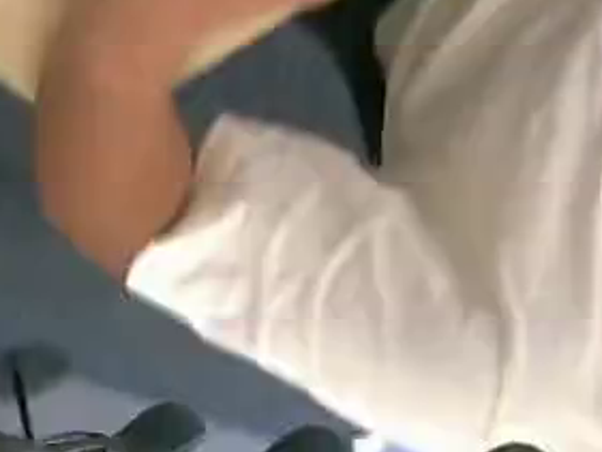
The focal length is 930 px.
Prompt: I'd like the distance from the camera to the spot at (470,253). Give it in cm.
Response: Roughly 58.6 centimeters

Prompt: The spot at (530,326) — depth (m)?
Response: Roughly 0.569 meters

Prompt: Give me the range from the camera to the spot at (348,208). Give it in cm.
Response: Roughly 55.2 centimeters

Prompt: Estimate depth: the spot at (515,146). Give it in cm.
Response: Roughly 61.0 centimeters

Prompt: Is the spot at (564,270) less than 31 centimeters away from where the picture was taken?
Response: Nope

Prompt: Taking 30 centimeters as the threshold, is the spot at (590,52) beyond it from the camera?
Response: Yep

